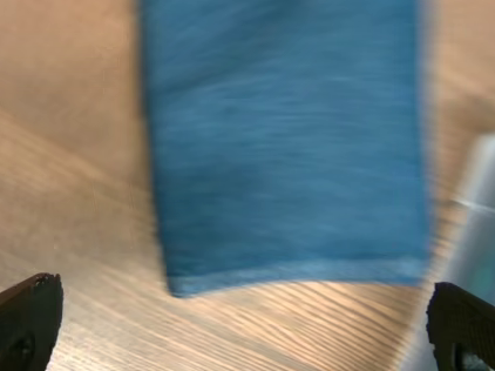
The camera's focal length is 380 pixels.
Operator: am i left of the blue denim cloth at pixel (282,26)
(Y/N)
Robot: Y.
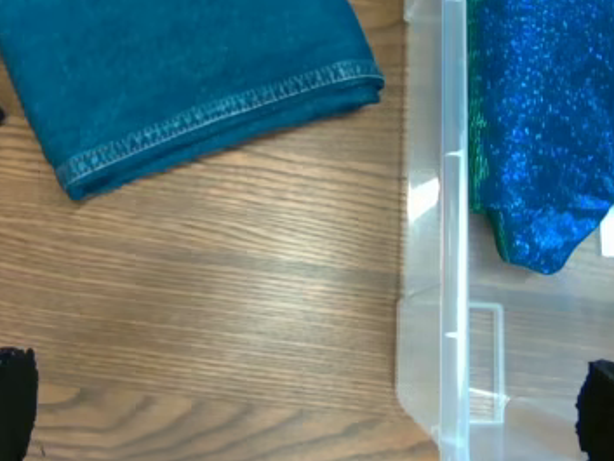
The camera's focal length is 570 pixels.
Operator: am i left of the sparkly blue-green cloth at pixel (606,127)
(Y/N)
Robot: Y.
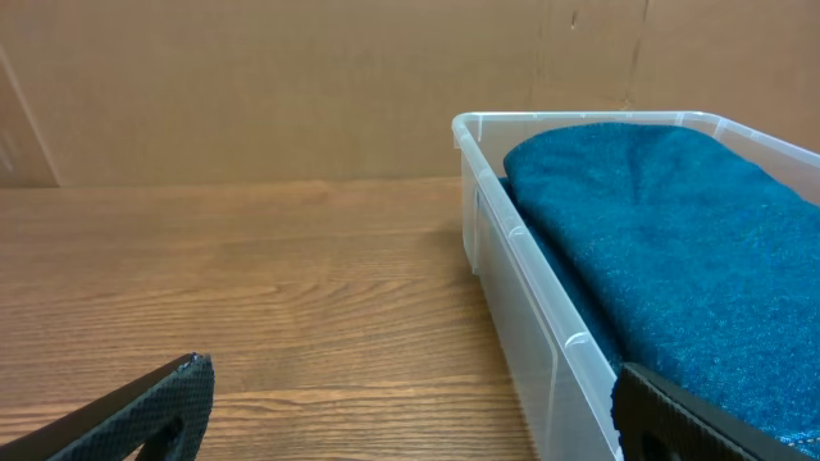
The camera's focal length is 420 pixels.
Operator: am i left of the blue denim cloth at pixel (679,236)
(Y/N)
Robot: Y.
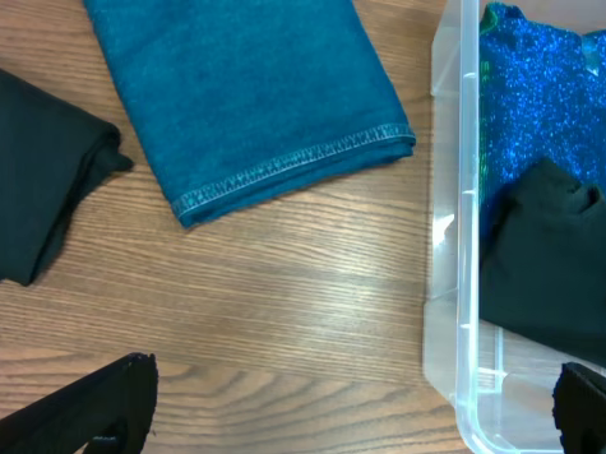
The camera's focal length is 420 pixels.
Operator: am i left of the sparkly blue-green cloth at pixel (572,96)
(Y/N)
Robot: Y.
